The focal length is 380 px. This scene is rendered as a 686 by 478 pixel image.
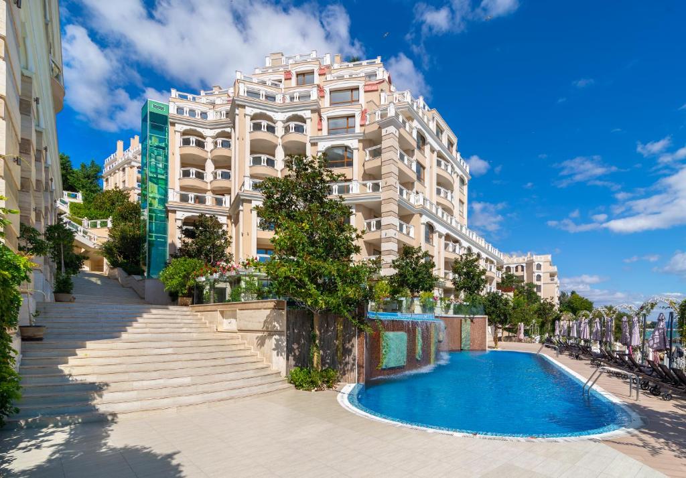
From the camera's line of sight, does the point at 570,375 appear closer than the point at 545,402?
No

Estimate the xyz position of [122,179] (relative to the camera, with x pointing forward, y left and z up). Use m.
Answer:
(64.19, 37.05, 9.95)

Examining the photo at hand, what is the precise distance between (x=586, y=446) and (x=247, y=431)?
675 centimetres

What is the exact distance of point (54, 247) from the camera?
16.3 m

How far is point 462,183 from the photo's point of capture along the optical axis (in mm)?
44156

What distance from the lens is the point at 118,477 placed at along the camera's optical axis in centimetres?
588

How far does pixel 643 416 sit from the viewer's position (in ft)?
31.8

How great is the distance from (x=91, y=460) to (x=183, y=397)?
3.64 m

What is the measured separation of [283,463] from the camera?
6.51m

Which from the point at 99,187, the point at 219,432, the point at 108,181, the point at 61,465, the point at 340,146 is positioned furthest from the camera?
the point at 108,181

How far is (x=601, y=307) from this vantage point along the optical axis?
26.8m

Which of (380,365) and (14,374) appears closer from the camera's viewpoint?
(14,374)

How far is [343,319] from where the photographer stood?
1371cm

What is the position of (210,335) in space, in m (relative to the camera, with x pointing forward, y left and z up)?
(15.01, 5.19, -3.77)

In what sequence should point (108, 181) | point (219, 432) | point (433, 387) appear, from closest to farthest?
point (219, 432) < point (433, 387) < point (108, 181)

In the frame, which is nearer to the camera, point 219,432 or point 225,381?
point 219,432

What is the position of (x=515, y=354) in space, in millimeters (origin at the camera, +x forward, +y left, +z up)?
(28562, -12885, -8632)

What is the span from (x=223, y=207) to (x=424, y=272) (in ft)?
56.9

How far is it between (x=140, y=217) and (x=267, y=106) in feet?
53.3

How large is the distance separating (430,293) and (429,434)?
18.3m

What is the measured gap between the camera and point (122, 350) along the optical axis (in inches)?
459

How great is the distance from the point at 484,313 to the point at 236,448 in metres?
28.9

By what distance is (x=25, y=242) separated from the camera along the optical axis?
40.3ft
